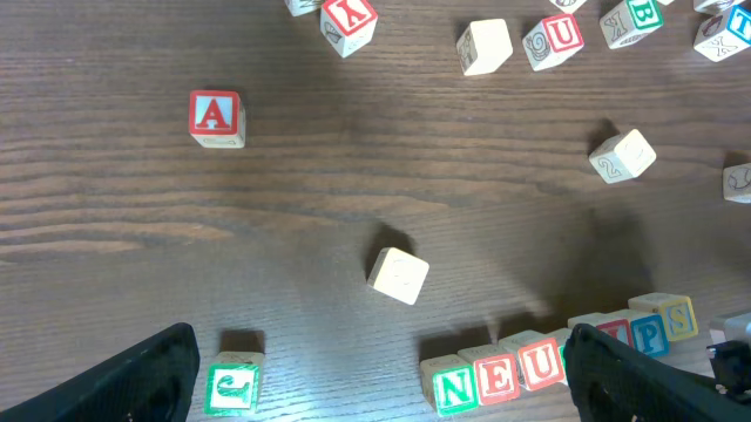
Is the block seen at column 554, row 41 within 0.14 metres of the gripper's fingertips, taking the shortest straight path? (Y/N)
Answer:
N
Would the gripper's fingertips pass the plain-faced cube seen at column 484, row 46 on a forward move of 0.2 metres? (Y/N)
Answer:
N
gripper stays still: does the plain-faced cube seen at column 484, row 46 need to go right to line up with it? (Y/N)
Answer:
N
